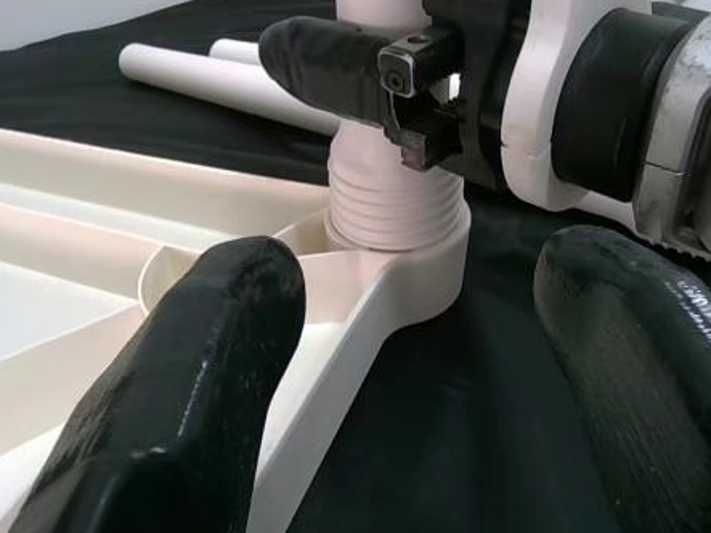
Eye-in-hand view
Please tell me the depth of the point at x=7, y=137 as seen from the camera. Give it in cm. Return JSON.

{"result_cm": 34.0}

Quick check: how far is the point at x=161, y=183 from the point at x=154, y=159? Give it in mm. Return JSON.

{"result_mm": 12}

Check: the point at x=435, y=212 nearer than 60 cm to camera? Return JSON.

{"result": true}

